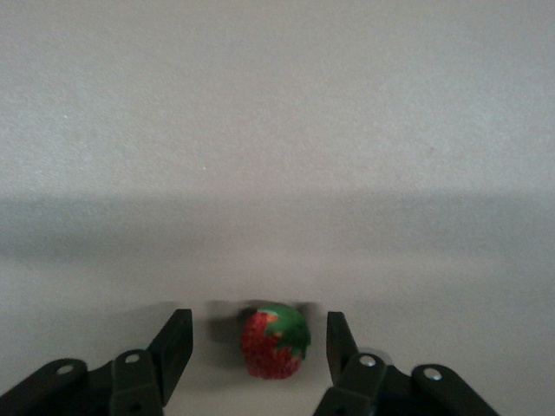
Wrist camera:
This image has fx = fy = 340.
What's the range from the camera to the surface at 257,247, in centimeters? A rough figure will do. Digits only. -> 16
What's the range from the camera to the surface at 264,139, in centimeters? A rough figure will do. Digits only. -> 16
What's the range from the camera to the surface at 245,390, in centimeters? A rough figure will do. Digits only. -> 17
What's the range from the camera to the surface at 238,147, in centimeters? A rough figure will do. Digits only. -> 16
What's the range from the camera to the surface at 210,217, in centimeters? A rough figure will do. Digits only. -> 16
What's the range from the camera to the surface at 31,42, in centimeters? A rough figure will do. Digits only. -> 15
